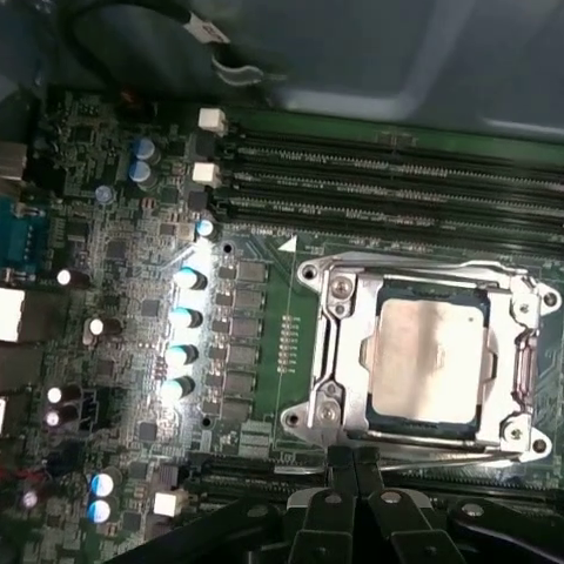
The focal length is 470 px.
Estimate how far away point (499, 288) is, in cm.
17.6
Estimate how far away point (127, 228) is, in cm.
17.9
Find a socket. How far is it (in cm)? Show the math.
Position in the image: (441, 444)
Opposite edges: (314, 351), (535, 366)
Size in pixels = √((535 − 314)² + (366 − 351)²) = 222 px
Actual size ≈ 8.3 cm
Distance = focal length × actual size / size in pixels = 470 × 8.3 / 222 = 17.6 cm
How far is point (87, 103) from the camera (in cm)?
18.2
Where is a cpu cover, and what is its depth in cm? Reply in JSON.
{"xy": [342, 341], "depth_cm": 17.2}
